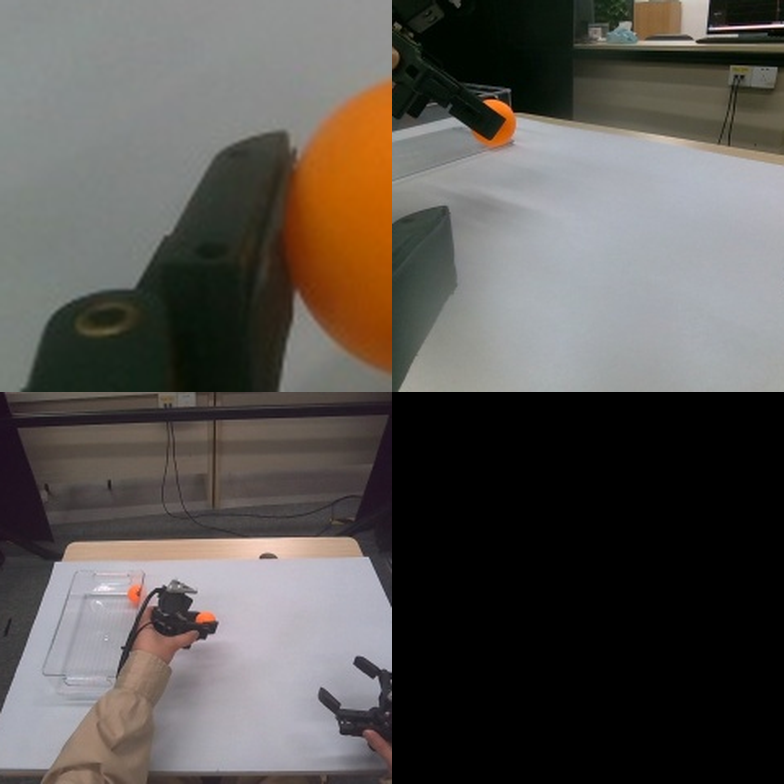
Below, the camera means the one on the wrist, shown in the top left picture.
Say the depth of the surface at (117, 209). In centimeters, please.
Somewhere near 18.3 centimeters.

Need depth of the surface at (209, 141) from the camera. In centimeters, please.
19.1 centimeters.

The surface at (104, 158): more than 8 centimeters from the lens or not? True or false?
true

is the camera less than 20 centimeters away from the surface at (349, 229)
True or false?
true

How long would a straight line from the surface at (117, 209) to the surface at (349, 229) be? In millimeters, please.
About 116 millimeters apart.

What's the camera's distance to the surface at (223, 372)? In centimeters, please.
Its depth is about 7.5 centimeters.

